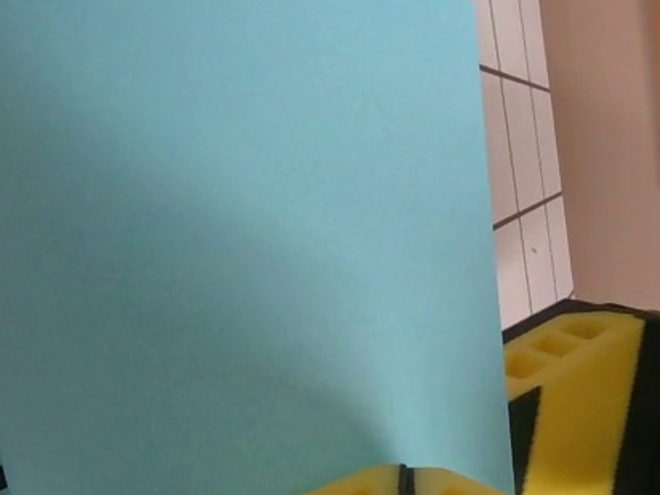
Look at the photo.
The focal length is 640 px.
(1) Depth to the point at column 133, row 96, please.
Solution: roughly 0.088 m
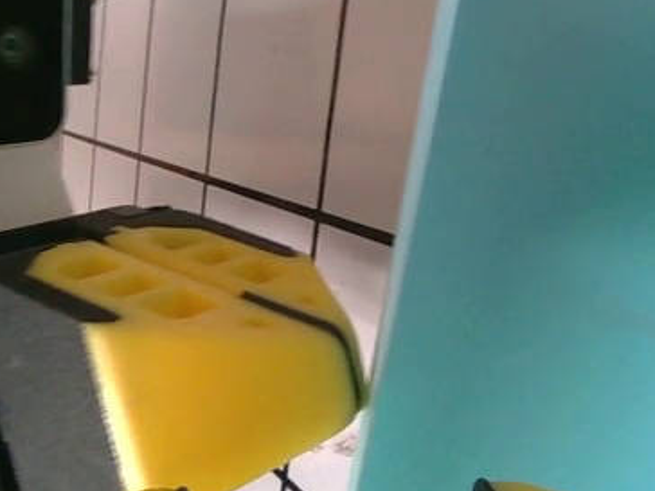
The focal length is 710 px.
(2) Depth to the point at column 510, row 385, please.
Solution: roughly 0.174 m
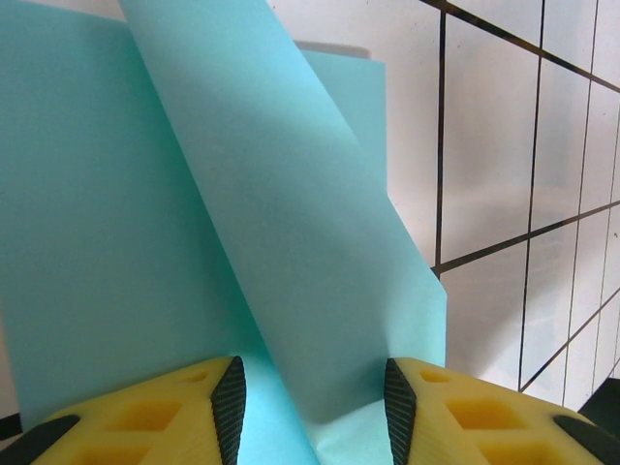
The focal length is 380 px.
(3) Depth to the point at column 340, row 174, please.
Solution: roughly 0.098 m
